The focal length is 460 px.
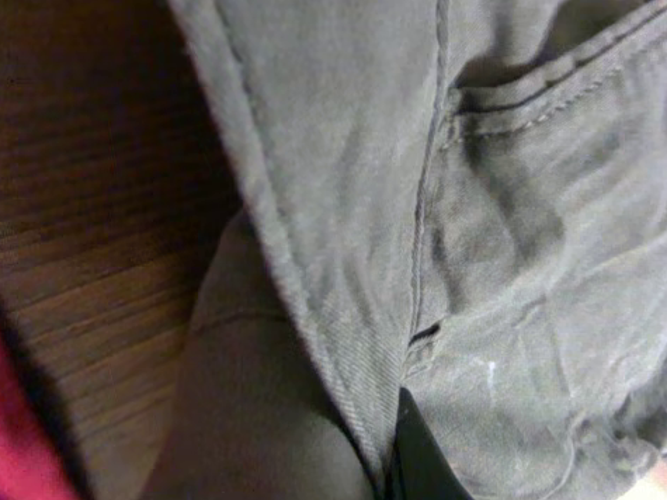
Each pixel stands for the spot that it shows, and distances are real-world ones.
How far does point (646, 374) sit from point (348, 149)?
27.3 cm

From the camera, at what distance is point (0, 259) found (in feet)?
0.319

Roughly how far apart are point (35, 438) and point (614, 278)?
23.9 centimetres

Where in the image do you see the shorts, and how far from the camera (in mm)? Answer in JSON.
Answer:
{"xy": [562, 250], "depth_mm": 183}

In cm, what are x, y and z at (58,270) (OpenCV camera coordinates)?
(-5.8, 0.4, 10.2)

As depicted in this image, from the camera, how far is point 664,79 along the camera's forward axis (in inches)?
8.03

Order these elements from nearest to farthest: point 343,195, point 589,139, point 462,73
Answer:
point 343,195 → point 462,73 → point 589,139

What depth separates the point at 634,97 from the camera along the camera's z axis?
0.637 feet

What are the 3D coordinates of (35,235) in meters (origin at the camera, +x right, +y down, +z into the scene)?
(-0.061, -0.003, 0.099)

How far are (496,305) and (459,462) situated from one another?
63mm

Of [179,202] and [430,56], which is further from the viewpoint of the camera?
[430,56]

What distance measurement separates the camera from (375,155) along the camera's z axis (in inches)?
4.96

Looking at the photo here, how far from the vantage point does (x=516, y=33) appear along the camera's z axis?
15.3 centimetres

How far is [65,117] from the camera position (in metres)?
0.098

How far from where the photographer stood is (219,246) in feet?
0.374

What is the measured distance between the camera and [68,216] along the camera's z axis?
4.00 inches

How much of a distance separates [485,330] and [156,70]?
13.9 cm

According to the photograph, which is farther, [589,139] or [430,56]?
[589,139]
